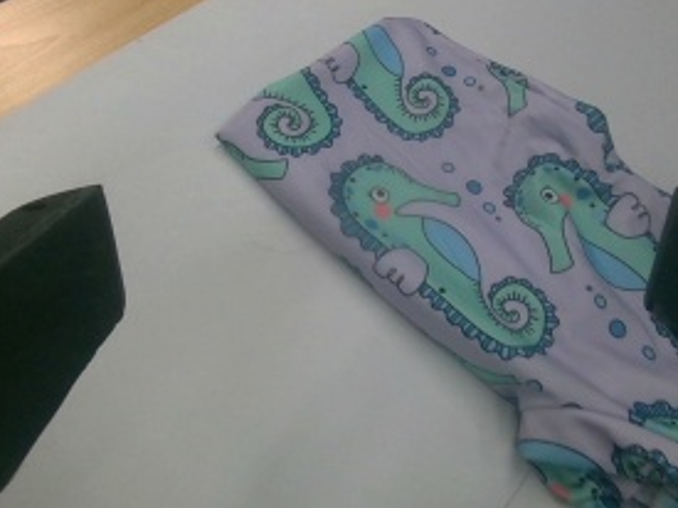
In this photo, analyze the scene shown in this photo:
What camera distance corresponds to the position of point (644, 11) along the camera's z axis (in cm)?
35.9

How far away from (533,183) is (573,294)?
0.192 feet

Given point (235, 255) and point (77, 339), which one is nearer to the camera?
point (77, 339)

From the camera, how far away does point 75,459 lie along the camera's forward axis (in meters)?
0.20

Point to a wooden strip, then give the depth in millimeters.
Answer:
[11, 67], 314 millimeters

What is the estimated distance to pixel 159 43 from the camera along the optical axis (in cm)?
30.5

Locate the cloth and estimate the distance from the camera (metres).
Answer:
(464, 242), 0.246 metres

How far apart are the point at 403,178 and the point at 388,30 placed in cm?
9.4

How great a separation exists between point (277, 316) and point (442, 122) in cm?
13.3

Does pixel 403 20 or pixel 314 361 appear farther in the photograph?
pixel 403 20

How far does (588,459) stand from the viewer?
0.660ft

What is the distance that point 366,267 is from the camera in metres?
0.24

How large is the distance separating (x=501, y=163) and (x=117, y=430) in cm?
21.4

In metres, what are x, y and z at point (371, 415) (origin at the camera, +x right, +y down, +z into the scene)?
(0.014, 0.068, 0.224)

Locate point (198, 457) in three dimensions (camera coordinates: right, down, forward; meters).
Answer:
(-0.055, 0.080, 0.210)

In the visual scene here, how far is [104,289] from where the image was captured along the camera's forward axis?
0.270 ft

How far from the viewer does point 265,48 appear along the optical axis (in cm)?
31.0

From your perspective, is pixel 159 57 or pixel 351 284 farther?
pixel 159 57

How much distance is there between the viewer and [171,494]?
0.666 feet
